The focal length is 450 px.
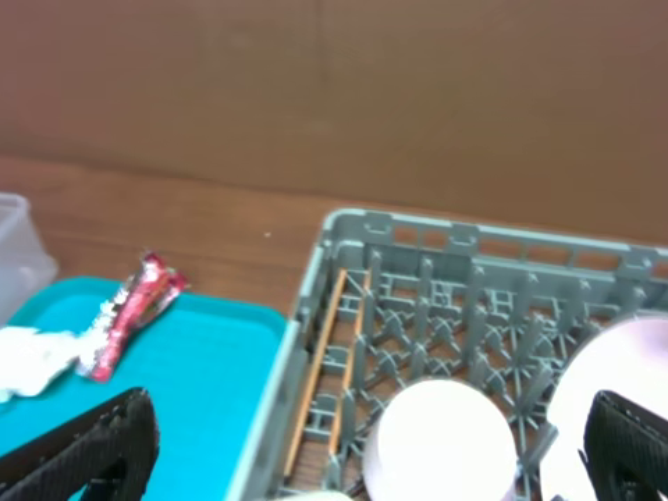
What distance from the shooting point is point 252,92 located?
1.982 ft

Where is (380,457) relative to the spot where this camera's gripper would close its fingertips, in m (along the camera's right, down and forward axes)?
(0.025, 0.108, 0.215)

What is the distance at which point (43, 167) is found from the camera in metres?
0.76

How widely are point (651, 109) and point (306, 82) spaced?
1.364ft

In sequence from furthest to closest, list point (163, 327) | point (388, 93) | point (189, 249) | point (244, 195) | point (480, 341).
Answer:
point (244, 195) → point (189, 249) → point (388, 93) → point (163, 327) → point (480, 341)

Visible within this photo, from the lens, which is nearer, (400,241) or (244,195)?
(400,241)

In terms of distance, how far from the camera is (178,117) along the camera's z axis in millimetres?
657

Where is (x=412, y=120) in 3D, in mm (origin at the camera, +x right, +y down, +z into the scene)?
(102, -168, 576)

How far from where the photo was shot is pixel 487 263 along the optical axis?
19.34 inches

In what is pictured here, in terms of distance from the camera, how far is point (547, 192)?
59.9 centimetres

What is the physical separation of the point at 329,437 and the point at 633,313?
1.187 ft

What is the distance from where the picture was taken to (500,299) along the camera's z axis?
50.9cm

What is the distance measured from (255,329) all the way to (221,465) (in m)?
0.15

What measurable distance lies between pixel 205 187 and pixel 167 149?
0.08m

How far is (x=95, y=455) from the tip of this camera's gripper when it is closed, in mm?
50

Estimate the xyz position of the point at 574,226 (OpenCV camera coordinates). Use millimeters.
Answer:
(346, -35, 624)

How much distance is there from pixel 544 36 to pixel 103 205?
62.6 cm

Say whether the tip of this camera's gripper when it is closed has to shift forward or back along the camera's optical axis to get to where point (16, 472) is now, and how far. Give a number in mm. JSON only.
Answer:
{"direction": "back", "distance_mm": 30}

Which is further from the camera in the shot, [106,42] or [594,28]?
[106,42]

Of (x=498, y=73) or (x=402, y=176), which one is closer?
(x=498, y=73)

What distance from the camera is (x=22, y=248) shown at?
1.683ft

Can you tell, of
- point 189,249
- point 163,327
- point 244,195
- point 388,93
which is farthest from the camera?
point 244,195

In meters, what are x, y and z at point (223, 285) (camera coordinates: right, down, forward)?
(-0.132, 0.043, 0.558)

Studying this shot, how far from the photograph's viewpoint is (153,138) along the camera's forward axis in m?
0.69

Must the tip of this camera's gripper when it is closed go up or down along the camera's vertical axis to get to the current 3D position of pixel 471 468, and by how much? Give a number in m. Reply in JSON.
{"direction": "down", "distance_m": 0.114}

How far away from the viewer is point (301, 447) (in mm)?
407

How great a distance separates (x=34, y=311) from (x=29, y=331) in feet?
0.12
